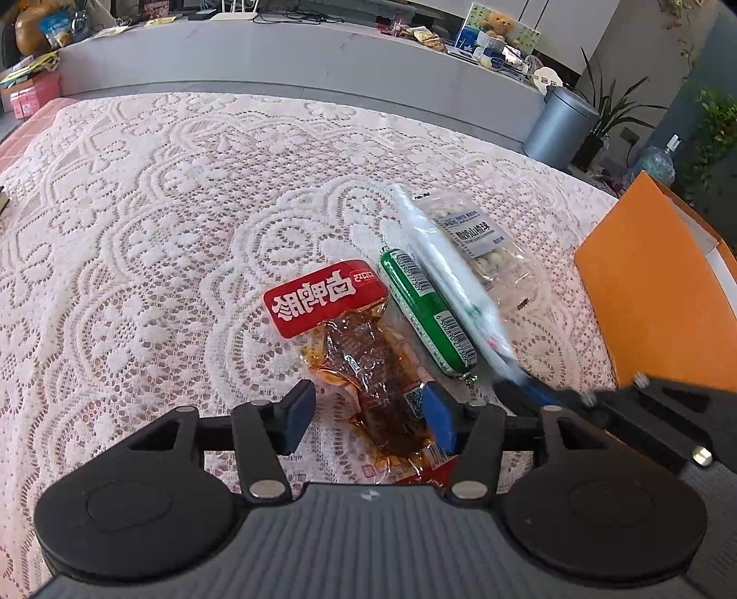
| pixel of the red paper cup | red paper cup not visible |
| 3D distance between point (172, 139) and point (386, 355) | 28.3 centimetres |
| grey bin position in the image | (558, 124) |
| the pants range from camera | not in the image |
